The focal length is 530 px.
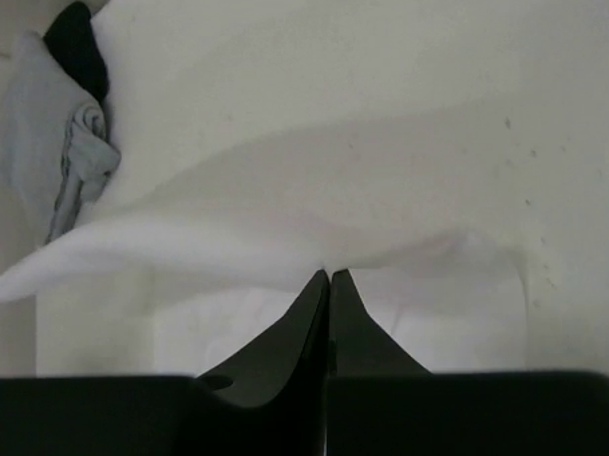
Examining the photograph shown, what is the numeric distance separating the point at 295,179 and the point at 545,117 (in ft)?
0.564

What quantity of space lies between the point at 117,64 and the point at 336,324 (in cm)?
55.3

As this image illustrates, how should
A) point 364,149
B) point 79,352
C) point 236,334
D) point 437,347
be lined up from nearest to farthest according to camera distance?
point 437,347, point 364,149, point 236,334, point 79,352

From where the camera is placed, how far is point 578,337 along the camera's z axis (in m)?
0.218

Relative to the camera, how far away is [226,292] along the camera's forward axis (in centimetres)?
41.1

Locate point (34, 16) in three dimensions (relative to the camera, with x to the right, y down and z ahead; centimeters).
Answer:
(-35.6, -28.0, 71.3)

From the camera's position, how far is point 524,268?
0.776 feet

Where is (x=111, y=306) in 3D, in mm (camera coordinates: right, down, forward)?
(-197, 81, 562)

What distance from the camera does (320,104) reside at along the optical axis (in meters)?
0.340

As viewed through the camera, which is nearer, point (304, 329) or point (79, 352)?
point (304, 329)

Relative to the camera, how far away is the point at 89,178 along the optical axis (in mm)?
563

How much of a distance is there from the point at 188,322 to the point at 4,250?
0.474 metres

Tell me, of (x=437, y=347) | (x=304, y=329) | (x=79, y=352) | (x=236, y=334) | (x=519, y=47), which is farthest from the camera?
(x=79, y=352)

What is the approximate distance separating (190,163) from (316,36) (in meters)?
0.168

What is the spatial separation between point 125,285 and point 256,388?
499 millimetres

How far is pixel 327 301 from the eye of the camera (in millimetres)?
120

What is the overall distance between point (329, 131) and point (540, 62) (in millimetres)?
138

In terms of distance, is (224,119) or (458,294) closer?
(458,294)

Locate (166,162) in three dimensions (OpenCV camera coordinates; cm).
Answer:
(-12.4, -6.0, 48.6)

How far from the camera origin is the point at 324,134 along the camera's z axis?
33.6 centimetres

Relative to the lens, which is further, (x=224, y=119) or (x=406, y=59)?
(x=224, y=119)

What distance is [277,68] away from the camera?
373mm

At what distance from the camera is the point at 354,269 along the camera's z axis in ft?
0.997
